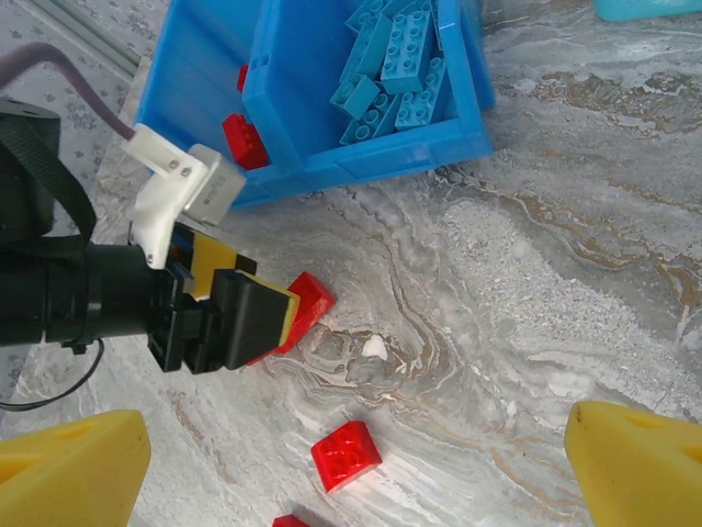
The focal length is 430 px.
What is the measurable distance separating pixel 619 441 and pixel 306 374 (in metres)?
0.290

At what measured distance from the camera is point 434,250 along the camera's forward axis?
0.326m

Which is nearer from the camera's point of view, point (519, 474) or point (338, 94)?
point (519, 474)

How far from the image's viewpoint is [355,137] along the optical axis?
0.377 m

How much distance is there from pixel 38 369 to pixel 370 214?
0.497 metres

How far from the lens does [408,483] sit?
28.1 centimetres

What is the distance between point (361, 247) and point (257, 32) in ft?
0.624

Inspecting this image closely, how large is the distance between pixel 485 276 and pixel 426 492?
0.148m

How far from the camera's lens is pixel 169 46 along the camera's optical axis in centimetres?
42.4

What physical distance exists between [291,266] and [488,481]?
233 millimetres

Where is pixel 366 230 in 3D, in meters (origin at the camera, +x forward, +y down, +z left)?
(0.364, -0.029, -0.012)

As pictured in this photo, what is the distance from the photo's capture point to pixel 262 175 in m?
0.365

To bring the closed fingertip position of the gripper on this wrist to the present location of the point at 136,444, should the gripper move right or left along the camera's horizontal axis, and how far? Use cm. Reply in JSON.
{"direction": "left", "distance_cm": 4.7}

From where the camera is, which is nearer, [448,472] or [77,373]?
[448,472]

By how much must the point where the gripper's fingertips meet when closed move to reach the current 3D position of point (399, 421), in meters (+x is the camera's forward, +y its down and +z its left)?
(0.204, 0.074, -0.032)

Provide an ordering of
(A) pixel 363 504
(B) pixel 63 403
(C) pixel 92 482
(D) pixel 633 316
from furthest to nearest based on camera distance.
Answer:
1. (B) pixel 63 403
2. (A) pixel 363 504
3. (D) pixel 633 316
4. (C) pixel 92 482

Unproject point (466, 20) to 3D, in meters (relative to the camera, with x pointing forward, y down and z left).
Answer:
(0.261, -0.150, -0.070)

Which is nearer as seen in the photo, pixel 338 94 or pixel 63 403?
pixel 338 94

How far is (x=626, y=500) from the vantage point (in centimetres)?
7.5

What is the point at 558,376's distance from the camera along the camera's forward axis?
0.847ft

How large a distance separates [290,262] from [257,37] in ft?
0.615

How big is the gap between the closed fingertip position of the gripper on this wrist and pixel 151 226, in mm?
205

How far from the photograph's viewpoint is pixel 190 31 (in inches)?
17.68

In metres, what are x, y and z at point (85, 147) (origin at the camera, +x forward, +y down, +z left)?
(0.687, -0.188, 0.433)

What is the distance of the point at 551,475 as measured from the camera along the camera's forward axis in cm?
24.4

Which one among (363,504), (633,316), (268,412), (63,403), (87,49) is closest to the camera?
(633,316)

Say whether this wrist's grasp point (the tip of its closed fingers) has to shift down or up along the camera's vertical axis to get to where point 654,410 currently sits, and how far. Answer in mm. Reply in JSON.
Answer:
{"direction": "down", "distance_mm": 44}
